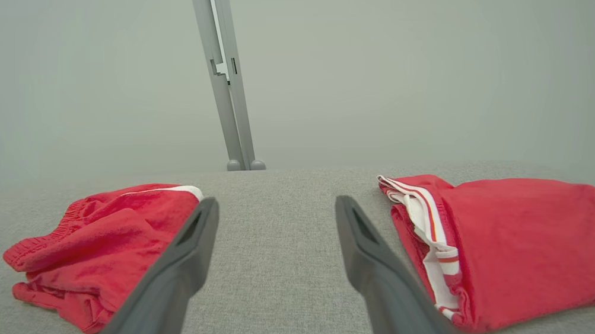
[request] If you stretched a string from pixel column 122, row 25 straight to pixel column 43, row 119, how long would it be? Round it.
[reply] 16 in
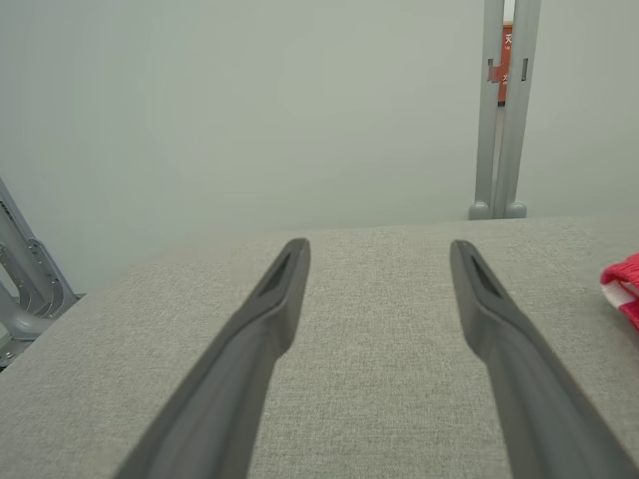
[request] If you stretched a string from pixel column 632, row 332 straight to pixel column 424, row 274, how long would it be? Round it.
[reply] 6 in
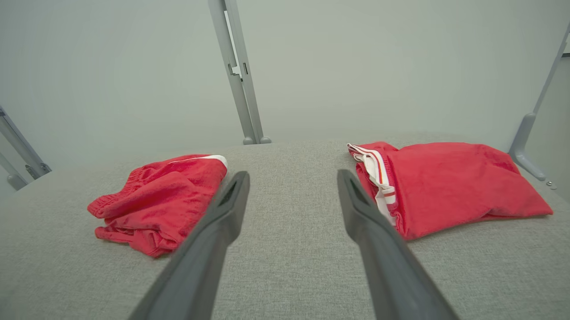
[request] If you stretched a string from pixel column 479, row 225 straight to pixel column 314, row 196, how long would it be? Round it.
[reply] 8 in
